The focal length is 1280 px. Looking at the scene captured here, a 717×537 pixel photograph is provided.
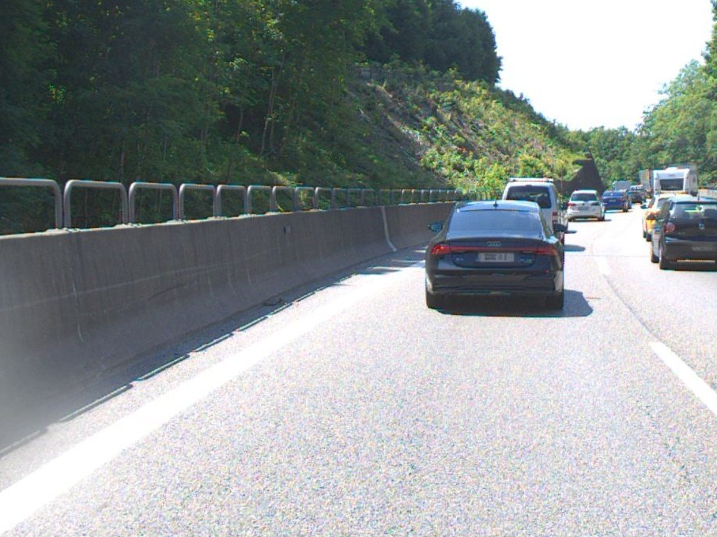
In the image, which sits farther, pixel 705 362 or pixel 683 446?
pixel 705 362

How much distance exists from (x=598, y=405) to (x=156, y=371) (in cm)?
383

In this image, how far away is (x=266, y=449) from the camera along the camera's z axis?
25.0ft

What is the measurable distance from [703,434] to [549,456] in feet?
4.30

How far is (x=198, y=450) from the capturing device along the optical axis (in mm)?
7562

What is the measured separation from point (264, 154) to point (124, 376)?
6841 cm

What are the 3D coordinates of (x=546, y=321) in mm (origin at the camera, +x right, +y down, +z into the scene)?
(2324, 626, 15721)

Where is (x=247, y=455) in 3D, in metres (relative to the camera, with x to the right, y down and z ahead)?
(-0.64, 1.03, 7.55)

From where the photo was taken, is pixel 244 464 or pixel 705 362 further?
pixel 705 362

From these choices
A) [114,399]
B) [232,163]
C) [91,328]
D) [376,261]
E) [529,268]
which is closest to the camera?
[114,399]

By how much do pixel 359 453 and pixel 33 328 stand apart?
3.14 m

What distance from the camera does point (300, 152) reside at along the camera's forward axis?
250 ft

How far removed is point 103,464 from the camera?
7.09 meters

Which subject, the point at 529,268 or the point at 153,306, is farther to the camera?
the point at 529,268

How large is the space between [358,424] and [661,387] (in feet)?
9.42

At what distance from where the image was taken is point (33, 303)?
953 centimetres

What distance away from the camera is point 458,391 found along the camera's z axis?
32.1 ft

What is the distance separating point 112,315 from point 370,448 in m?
4.32

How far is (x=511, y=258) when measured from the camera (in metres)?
16.1

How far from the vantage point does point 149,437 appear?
7.93 meters

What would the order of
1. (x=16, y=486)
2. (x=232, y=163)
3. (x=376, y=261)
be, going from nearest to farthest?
1. (x=16, y=486)
2. (x=376, y=261)
3. (x=232, y=163)

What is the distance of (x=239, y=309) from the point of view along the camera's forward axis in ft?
51.6

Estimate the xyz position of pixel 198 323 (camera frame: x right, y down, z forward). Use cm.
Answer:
(-169, 55, 1372)
